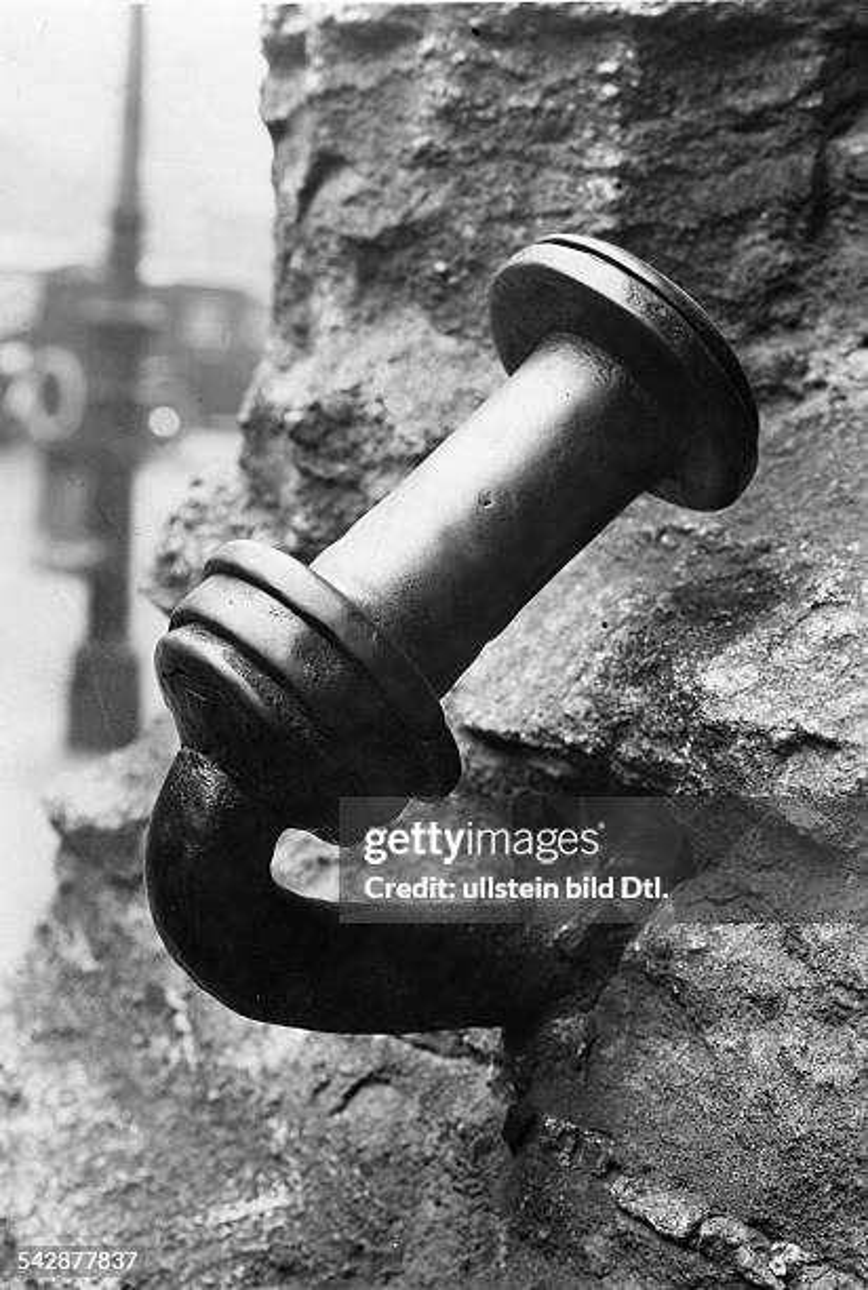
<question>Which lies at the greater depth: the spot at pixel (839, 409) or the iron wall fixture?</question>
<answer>the spot at pixel (839, 409)</answer>
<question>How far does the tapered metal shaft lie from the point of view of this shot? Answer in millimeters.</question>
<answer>954 mm</answer>
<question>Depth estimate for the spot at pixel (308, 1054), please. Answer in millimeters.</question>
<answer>1145 mm</answer>
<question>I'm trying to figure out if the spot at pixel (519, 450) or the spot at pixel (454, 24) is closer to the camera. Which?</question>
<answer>the spot at pixel (519, 450)</answer>
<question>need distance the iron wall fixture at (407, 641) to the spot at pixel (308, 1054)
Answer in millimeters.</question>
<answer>297 mm</answer>
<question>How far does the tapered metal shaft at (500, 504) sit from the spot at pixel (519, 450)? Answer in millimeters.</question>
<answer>27 mm</answer>
